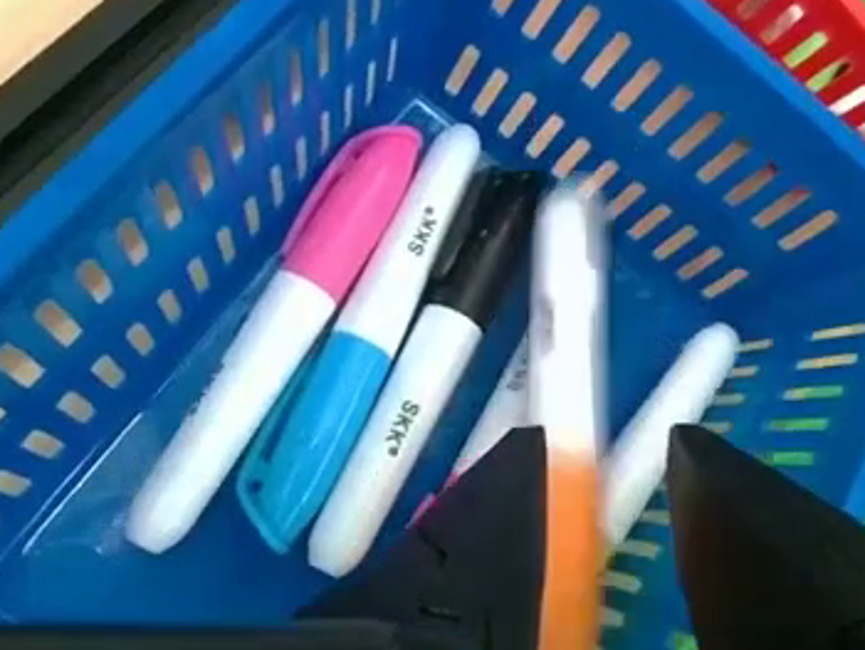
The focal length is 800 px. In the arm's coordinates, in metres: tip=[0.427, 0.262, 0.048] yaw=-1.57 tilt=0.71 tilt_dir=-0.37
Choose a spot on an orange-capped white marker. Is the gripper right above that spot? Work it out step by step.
Orange-capped white marker: pixel (567, 455)
Going straight down, the gripper lands at: (566, 482)
Error right in the picture ≈ 0.001 m
Error up in the picture ≈ 0.005 m
Picture right, in the arm's axes = (cos(yaw), sin(yaw)) = (cos(-1.57), sin(-1.57)) = (0.001, -1.000)
Picture up, in the arm's axes = (-sin(yaw), cos(yaw)) = (1.000, 0.001)
Move = error right * picture right + error up * picture up = 0.001 * (0.001, -1.000) + 0.005 * (1.000, 0.001) = (0.005, -0.001) m
New position = tip + move = (0.427, 0.262) + (0.005, -0.001) = (0.432, 0.261) m
Distance to move = sqrt(0.005^2 + (-0.001)^2) = 0.005 m
Lined up (within 0.02 m)? 0.005 < 0.02, so yes
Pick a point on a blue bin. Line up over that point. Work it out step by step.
Blue bin: pixel (117, 280)
Going straight down, the gripper lands at: (566, 482)
Error right in the picture ≈ -0.068 m
Error up in the picture ≈ 0.026 m
Picture right, in the arm's axes = (cos(yaw), sin(yaw)) = (cos(-1.57), sin(-1.57)) = (0.001, -1.000)
Picture up, in the arm's axes = (-sin(yaw), cos(yaw)) = (1.000, 0.001)
Move = error right * picture right + error up * picture up = -0.068 * (0.001, -1.000) + 0.026 * (1.000, 0.001) = (0.026, 0.068) m
New position = tip + move = (0.427, 0.262) + (0.026, 0.068) = (0.453, 0.330) m
Distance to move = sqrt(0.026^2 + 0.068^2) = 0.073 m
Lined up to begin with (within 0.02 m)? 0.073 >= 0.02, so no
